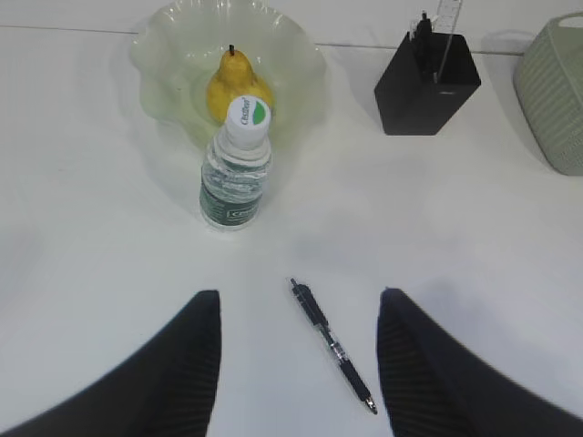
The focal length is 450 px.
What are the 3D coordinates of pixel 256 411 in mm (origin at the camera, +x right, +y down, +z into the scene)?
(-32, 185, 402)

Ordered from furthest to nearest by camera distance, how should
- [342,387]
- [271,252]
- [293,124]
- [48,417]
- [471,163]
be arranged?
1. [471,163]
2. [293,124]
3. [271,252]
4. [342,387]
5. [48,417]

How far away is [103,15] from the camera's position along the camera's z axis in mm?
553

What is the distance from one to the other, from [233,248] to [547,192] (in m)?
0.414

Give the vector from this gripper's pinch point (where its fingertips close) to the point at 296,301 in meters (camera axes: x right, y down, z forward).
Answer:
(0.002, 0.067, 0.331)

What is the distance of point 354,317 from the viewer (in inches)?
18.02

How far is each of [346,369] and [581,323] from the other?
29.0 cm

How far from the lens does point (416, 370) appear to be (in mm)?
90

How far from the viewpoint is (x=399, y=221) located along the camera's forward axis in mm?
518

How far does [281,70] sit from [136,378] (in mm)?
516

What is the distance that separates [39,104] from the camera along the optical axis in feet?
1.586

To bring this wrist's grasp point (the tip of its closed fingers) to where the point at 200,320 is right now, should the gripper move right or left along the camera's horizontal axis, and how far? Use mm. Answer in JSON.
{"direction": "left", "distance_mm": 22}

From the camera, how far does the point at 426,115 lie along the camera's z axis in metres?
0.540

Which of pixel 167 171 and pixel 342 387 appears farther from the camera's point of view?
pixel 167 171

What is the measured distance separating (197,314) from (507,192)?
21.86 inches

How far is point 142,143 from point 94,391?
448 millimetres

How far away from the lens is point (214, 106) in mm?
490

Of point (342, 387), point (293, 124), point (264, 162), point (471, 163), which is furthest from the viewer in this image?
point (471, 163)

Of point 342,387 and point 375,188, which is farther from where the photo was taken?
point 375,188

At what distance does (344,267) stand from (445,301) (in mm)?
117

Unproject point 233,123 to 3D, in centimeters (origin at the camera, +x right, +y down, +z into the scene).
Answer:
(-4.2, -5.7, 31.8)

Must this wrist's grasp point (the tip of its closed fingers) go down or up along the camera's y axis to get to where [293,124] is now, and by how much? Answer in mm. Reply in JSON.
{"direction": "up", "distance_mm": 122}

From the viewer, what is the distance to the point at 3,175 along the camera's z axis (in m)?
0.443

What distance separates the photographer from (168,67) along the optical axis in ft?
1.694

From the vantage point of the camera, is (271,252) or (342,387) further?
(271,252)

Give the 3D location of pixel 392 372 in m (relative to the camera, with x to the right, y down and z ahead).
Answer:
(0.024, 0.040, 0.107)

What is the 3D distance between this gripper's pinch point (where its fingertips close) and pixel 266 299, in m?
0.333
